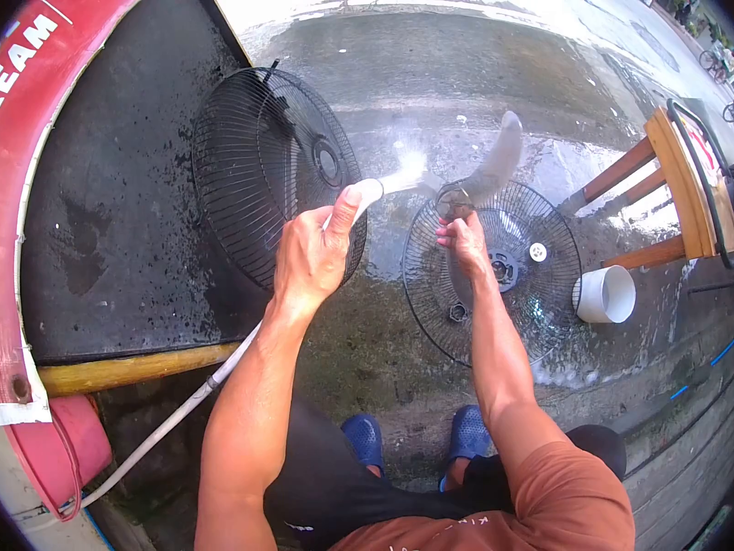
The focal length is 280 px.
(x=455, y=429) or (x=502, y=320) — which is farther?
(x=455, y=429)

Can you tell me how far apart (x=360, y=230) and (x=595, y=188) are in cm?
82.5

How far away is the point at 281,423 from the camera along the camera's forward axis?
25.2 cm

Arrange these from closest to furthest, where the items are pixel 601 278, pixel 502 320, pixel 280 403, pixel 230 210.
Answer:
pixel 280 403, pixel 230 210, pixel 502 320, pixel 601 278

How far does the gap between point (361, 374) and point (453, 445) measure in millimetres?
303

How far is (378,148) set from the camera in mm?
779

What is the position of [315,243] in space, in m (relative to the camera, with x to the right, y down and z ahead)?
(-0.050, -0.031, 0.272)

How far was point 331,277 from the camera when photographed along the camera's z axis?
0.917 ft

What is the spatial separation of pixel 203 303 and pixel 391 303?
48.1 centimetres

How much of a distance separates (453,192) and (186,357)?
52.4cm

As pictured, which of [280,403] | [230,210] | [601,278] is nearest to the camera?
[280,403]

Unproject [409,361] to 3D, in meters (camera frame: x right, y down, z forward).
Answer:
(0.106, 0.217, 0.684)

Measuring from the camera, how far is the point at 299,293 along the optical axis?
27.2 cm

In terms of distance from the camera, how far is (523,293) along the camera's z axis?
678 millimetres

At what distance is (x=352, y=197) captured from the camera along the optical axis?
10.52 inches

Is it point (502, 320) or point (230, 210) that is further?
point (502, 320)

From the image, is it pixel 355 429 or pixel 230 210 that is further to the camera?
pixel 355 429

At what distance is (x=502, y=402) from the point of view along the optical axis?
13.76 inches

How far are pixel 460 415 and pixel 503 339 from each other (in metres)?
0.354

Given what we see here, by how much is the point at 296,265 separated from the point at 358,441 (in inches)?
20.71

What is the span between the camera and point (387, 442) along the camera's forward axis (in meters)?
0.650

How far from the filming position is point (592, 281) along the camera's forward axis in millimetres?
551

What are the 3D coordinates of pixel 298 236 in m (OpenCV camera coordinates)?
(-0.069, -0.039, 0.278)
